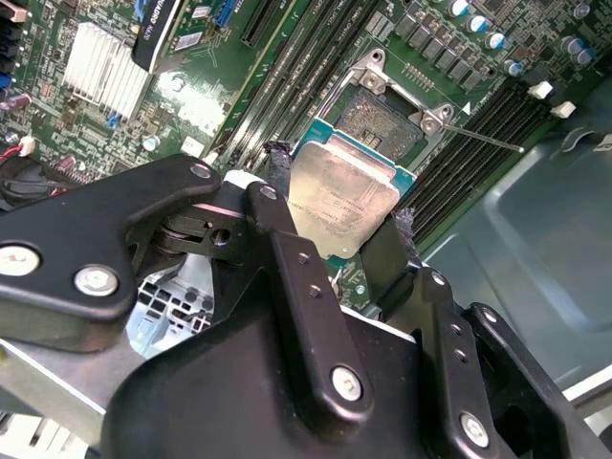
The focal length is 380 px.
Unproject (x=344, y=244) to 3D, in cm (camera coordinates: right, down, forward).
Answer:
(1.7, 0.7, 15.6)

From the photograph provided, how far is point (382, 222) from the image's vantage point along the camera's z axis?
5.97 inches

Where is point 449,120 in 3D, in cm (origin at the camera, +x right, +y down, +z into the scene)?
(9.2, -6.8, 24.0)

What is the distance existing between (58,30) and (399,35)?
0.662ft

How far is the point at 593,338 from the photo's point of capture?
155mm

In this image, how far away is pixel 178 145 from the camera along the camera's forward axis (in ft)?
0.850

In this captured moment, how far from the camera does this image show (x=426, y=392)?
0.248 feet

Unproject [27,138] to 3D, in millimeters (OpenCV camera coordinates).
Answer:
(-192, -62, 260)

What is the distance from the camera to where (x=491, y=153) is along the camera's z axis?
0.246m

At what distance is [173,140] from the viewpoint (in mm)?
257

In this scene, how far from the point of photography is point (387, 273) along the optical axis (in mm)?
137

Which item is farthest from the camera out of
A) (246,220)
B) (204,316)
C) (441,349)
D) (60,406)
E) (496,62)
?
(204,316)

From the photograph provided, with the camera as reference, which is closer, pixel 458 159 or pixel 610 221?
pixel 610 221

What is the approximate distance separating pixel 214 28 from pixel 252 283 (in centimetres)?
18.8

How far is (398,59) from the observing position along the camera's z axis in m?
0.223

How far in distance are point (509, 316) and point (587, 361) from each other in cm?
5.1

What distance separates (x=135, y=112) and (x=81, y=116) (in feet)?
0.132

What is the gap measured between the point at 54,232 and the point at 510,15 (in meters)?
0.244

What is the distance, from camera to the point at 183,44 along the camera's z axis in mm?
177

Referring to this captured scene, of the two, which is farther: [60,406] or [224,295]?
[224,295]

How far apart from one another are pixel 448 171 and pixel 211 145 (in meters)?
0.155

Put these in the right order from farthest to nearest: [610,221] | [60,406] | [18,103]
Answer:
[18,103] > [610,221] > [60,406]

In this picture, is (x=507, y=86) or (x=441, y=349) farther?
(x=507, y=86)
